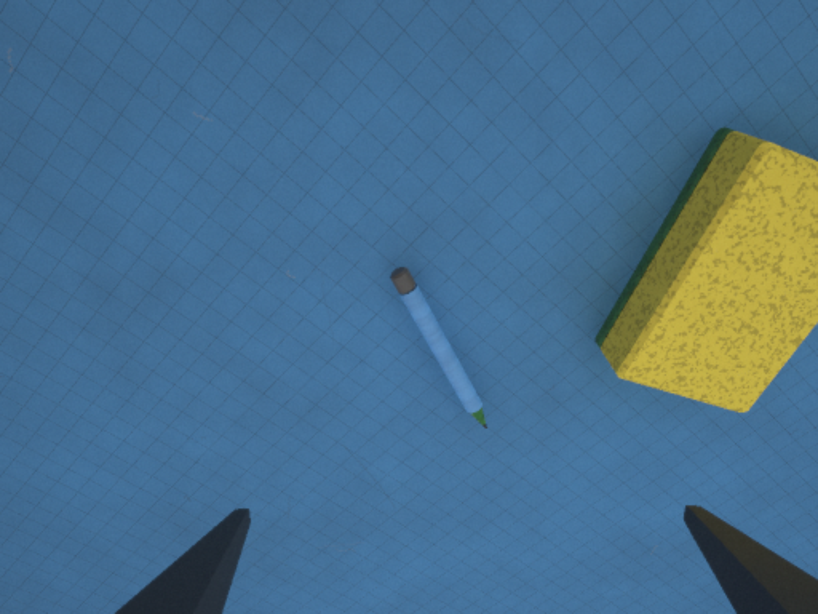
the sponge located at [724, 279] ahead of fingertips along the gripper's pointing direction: 7 centimetres
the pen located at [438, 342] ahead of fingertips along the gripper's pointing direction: 9 centimetres
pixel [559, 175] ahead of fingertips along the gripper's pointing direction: 9 centimetres
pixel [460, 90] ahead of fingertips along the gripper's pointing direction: 8 centimetres
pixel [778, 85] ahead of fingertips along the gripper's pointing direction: 9 centimetres
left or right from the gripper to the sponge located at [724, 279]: right
